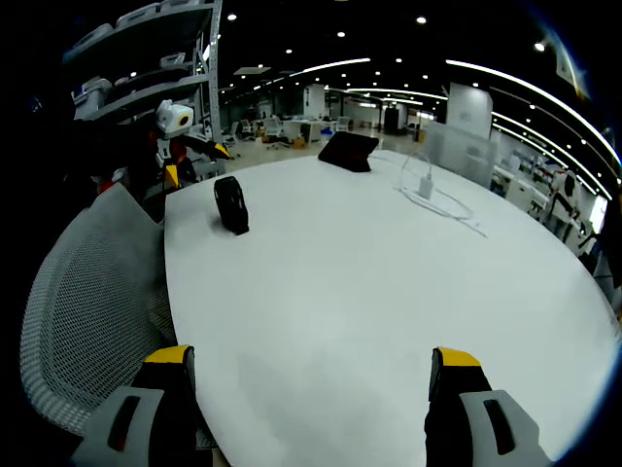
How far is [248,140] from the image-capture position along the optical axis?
4.36 metres

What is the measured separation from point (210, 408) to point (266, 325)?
109 millimetres

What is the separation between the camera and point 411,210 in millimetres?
422

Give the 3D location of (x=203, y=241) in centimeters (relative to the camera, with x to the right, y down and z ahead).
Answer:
(-19.1, -1.1, 32.5)

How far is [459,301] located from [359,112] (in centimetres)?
607.8

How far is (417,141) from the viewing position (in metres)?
4.51

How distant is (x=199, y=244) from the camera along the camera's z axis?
0.32m

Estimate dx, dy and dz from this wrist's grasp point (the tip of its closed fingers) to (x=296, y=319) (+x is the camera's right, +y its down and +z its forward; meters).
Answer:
(-0.021, 0.015, 0.087)

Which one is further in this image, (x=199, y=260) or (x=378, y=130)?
(x=378, y=130)

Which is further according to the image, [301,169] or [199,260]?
[301,169]

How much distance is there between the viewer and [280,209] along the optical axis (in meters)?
0.41

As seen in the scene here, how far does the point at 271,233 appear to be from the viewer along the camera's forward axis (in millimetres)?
340

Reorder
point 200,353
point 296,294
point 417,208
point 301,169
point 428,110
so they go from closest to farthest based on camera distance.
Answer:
point 200,353 < point 296,294 < point 417,208 < point 301,169 < point 428,110

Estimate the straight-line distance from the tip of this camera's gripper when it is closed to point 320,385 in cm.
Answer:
6.9

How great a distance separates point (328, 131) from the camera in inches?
173.41

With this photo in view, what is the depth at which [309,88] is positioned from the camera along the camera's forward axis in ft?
14.36

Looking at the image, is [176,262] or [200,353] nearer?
[200,353]

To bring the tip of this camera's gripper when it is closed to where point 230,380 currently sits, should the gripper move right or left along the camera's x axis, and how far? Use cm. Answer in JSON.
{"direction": "left", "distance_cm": 8.1}

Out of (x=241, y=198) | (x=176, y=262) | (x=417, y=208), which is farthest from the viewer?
(x=417, y=208)

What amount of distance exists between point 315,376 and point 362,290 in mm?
121

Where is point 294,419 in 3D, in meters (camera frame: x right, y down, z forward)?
(-0.015, 0.144, 0.128)

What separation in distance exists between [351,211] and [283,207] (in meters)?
0.14

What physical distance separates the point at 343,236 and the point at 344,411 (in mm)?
255

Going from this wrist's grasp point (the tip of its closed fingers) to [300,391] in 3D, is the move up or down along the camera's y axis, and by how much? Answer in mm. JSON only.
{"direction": "down", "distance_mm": 65}

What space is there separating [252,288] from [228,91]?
6.52m

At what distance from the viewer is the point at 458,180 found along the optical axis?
0.69 meters

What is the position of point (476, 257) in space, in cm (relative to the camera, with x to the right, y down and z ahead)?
(30.7, 1.7, 29.6)
